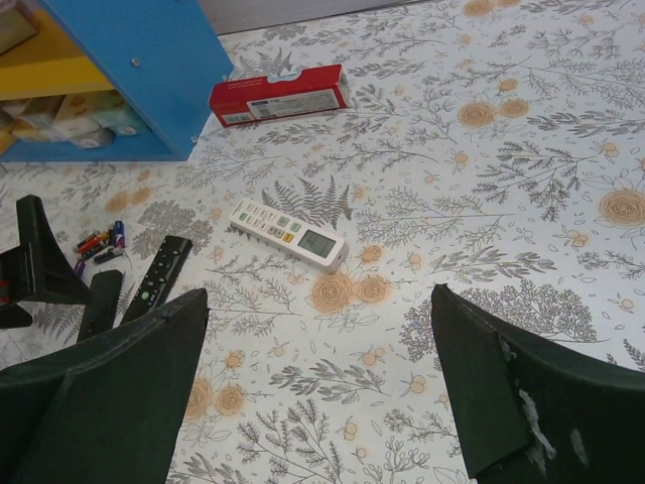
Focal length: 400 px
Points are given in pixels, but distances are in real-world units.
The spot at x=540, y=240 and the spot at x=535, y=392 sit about 32.8 centimeters from each other.
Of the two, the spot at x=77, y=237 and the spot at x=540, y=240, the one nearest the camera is the spot at x=540, y=240.
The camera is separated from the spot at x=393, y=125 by 48.2 centimeters.
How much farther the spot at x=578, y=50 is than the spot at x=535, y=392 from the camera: 37.7 centimeters.
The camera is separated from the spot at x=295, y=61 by 60.6 centimeters.
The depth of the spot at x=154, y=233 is 51.4 centimeters.
